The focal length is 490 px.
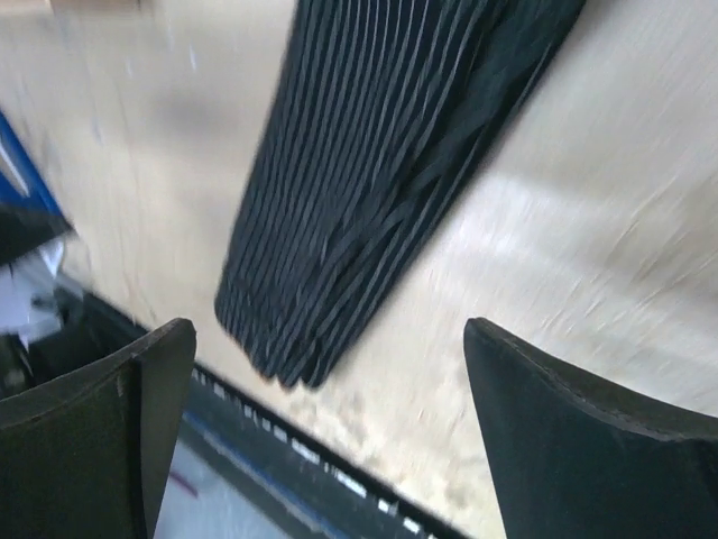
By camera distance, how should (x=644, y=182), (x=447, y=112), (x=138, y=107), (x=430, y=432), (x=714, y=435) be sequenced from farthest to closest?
1. (x=138, y=107)
2. (x=430, y=432)
3. (x=447, y=112)
4. (x=644, y=182)
5. (x=714, y=435)

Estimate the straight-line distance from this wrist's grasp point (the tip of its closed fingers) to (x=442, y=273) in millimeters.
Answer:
75

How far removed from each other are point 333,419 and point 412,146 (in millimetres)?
186

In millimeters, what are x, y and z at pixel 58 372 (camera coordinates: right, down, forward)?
(-290, 99, 451)

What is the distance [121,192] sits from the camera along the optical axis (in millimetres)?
373

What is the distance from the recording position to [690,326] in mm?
155

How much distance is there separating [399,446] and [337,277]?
0.11m

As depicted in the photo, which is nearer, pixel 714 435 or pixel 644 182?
pixel 714 435

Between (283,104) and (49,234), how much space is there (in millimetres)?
137

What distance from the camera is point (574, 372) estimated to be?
0.10 m

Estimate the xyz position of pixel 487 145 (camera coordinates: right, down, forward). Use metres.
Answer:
(0.044, -0.043, 0.171)

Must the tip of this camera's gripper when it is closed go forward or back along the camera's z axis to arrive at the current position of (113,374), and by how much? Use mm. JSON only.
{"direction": "back", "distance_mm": 54}

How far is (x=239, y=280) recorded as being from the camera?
273mm

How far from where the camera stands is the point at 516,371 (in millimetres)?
109

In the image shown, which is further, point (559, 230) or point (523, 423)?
point (559, 230)

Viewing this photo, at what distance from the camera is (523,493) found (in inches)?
4.18

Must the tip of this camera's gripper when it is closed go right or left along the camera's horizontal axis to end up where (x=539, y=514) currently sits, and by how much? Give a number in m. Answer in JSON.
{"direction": "right", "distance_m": 0.045}

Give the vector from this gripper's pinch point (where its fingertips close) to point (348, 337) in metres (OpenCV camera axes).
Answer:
(0.004, 0.016, 0.095)

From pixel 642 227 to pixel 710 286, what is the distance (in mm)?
25

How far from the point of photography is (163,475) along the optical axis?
0.12 metres

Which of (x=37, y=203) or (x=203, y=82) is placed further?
(x=37, y=203)

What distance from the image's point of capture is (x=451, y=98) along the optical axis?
16.6 cm

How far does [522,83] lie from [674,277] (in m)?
0.08

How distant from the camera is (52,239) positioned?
0.24 m

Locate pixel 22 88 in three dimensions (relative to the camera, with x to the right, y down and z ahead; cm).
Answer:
(-30.3, -16.4, 42.3)

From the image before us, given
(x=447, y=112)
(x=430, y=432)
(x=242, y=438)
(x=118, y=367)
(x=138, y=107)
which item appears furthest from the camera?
(x=242, y=438)

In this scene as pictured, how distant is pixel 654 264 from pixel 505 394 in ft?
0.25
